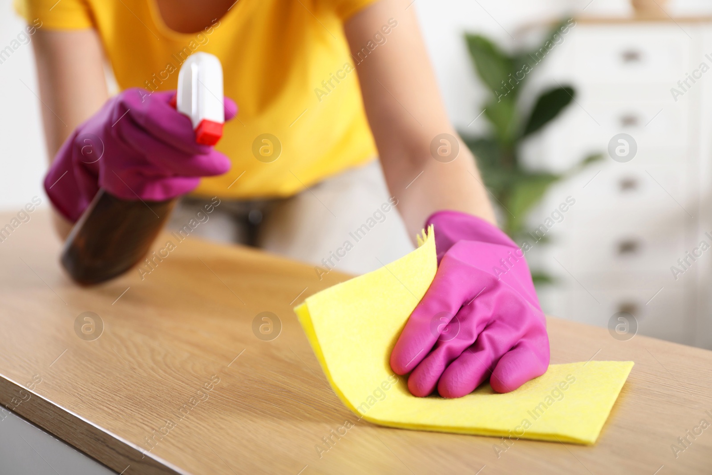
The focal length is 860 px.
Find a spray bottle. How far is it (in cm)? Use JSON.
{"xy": [140, 218], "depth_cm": 88.6}
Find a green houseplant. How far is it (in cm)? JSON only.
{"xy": [516, 127], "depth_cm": 230.3}
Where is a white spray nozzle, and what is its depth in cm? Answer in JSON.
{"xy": [202, 96], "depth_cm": 70.9}
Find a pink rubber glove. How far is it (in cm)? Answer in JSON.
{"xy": [132, 154], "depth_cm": 82.8}
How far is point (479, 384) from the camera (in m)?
0.67
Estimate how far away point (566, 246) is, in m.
2.31
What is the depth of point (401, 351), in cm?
65.0
